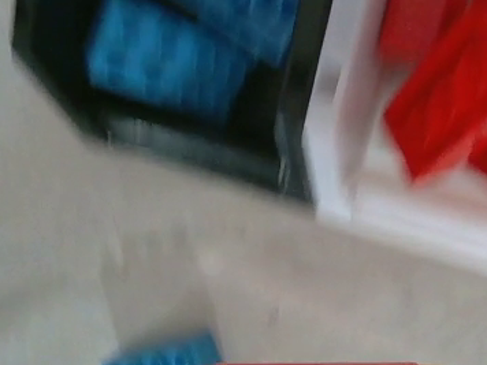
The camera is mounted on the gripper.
[request] What's the grasp width for the blue lego at (155, 58) (inches)? Reply in plain English.
[reply] Maybe 1.6 inches.
[request] Depth estimate for the blue lego at (155, 58), please. [inches] Reply in plain English.
[reply] Around 8.6 inches.
[request] Please tell me how long the blue lego at (155, 58) is. [inches] Reply in plain English.
[reply] Somewhere around 2.5 inches.
